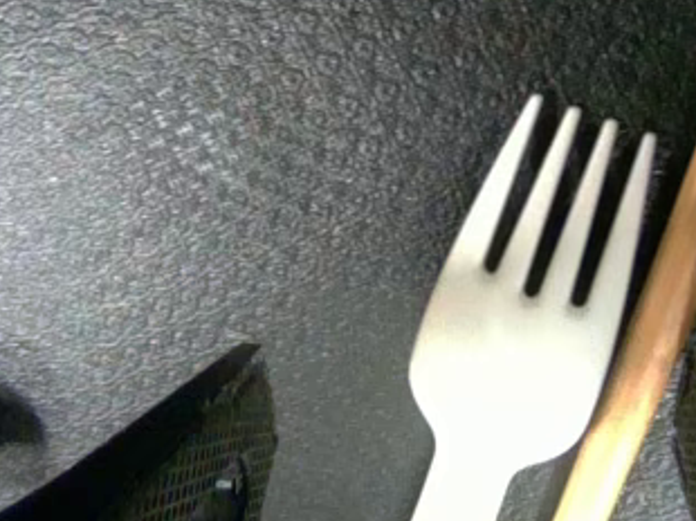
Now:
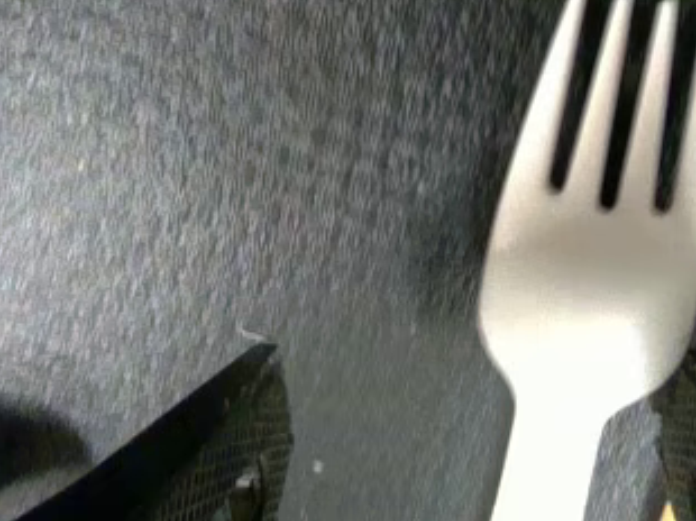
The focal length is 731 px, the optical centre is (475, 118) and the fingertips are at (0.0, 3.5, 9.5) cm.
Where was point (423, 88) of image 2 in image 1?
[377, 132]
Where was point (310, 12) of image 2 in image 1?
[286, 54]
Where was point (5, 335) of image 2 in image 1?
out of view
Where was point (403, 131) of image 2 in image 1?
[357, 166]
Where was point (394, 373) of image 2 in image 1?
[346, 390]
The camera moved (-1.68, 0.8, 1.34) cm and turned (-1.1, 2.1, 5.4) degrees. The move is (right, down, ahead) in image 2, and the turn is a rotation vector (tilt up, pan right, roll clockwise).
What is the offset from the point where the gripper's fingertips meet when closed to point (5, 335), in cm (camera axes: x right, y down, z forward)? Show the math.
In image 1: out of view, so can't triangulate
Estimated depth ≈ 13.0 cm
Right of the camera = (x - centre x) × depth / focal length = (5 - 475) × 13.0 / 731 = -8.4 cm
Down from the camera = (y - centre y) × depth / focal length = (335 - 118) × 13.0 / 731 = 3.9 cm
From the fingertips = (right, down, depth) - fingertips = (-8.4, 3.9, 13.0) - (0.0, 3.5, 9.5) = (-8.4, 0.4, 3.5) cm
Between the fingers? no
